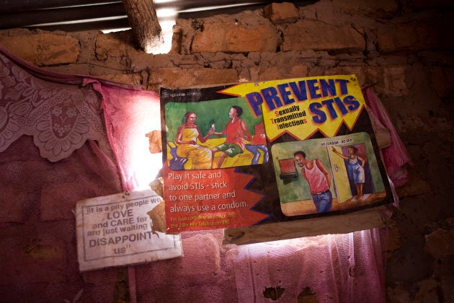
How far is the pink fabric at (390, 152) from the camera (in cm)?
119.3
